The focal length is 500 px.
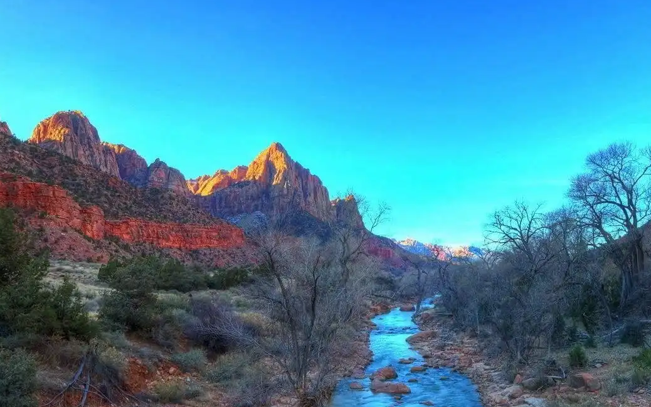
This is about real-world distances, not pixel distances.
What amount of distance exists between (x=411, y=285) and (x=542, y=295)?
47075 millimetres

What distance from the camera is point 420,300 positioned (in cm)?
4971

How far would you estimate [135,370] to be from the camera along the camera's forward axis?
12.4 meters

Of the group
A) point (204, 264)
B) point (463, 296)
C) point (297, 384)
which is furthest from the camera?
point (204, 264)

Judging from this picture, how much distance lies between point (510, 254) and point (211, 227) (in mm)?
41202

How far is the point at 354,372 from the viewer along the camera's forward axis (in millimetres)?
19544

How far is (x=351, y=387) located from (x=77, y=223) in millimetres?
34219

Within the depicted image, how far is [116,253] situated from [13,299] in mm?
34631

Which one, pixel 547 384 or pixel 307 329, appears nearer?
pixel 307 329

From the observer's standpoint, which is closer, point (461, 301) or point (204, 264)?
point (461, 301)

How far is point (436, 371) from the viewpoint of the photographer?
19.7m

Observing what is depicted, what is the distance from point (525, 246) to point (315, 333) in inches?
530

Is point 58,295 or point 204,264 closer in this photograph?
point 58,295

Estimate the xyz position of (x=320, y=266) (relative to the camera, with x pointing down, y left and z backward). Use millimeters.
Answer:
(1598, 56, -12405)

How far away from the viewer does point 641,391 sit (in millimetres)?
11338

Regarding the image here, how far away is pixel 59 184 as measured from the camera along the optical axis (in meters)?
46.5

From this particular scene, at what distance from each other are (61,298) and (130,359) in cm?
211

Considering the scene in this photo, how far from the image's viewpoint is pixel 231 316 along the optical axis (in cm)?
1689

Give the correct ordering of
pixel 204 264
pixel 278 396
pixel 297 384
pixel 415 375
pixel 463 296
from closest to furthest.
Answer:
1. pixel 297 384
2. pixel 278 396
3. pixel 415 375
4. pixel 463 296
5. pixel 204 264

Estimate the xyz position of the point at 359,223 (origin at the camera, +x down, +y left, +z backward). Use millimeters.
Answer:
(813, -1372, -18700)

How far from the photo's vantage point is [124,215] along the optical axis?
5082 centimetres

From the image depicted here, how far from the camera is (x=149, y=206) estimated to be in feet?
186

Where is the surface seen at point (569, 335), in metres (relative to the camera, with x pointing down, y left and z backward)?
(5.52, -10.21, -19.25)
